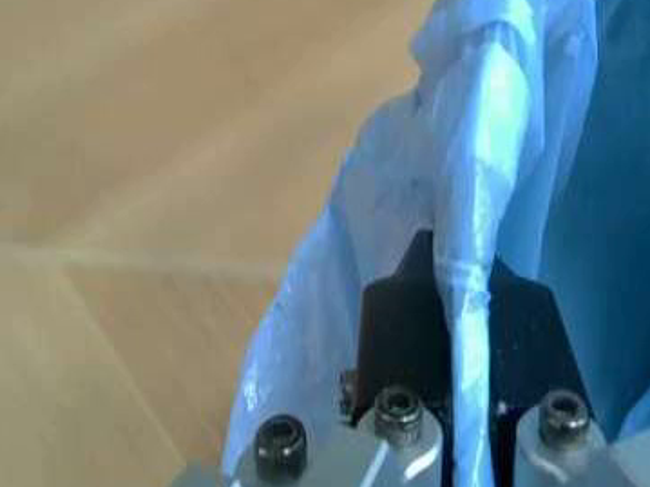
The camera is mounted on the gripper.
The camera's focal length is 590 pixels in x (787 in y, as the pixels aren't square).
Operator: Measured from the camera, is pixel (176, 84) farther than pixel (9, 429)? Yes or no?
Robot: yes
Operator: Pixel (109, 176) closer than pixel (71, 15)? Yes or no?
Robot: yes
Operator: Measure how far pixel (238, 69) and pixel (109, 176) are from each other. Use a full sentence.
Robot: Pixel (109, 176) lies at a distance from pixel (238, 69) of about 0.166 m.
